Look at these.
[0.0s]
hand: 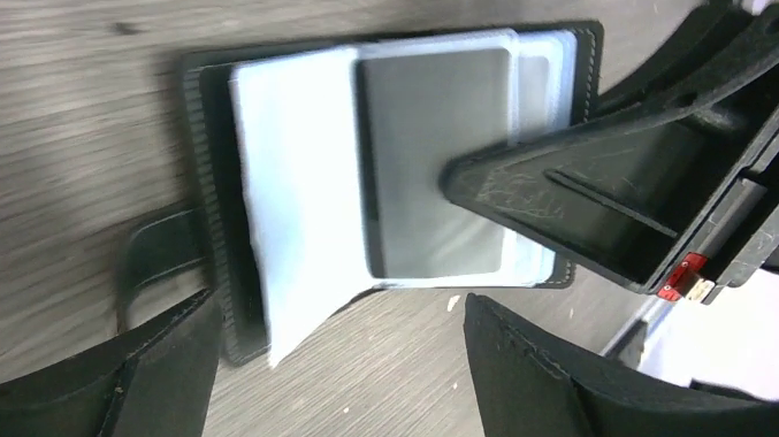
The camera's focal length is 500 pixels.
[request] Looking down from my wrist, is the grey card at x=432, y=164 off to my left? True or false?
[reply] False
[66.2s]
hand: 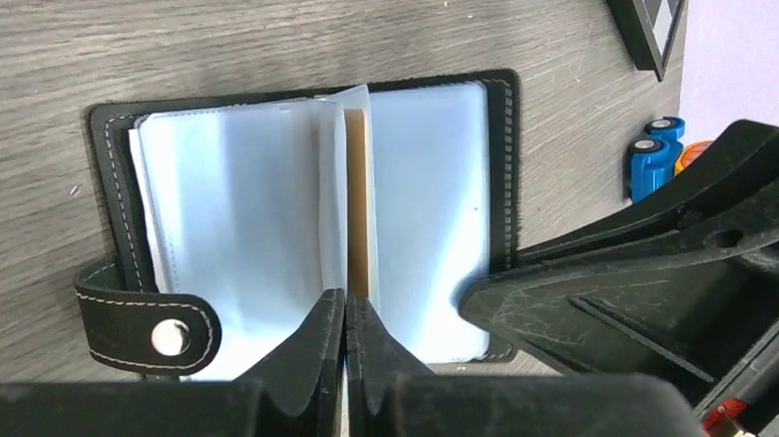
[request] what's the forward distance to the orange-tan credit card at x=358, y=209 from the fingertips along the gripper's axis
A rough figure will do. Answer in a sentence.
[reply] Only counting the approach direction, the orange-tan credit card at x=358, y=209 is forward of the fingertip plane by 2 centimeters.
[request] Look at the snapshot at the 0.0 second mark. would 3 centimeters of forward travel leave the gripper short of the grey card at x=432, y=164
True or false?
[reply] True
